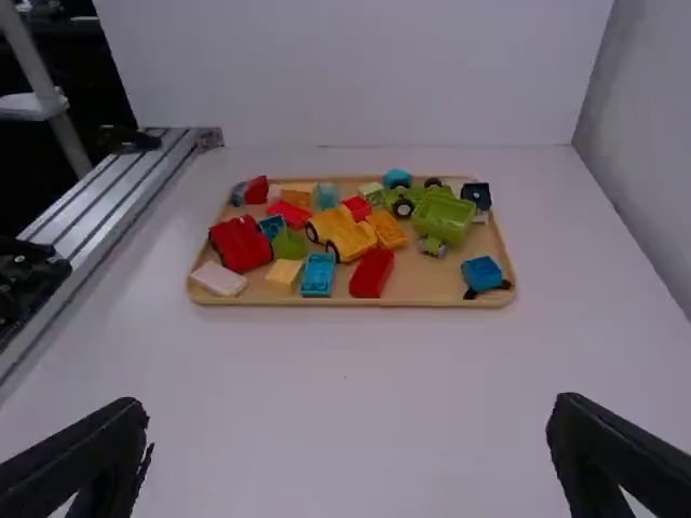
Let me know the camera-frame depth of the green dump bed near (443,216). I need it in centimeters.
approx. 52.4 cm
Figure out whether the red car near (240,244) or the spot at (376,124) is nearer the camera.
the red car near (240,244)
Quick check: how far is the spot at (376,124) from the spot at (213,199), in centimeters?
approx. 30.9 cm
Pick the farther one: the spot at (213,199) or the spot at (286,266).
the spot at (213,199)
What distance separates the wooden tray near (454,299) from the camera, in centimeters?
approx. 46.5 cm
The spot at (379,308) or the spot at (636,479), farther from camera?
the spot at (379,308)
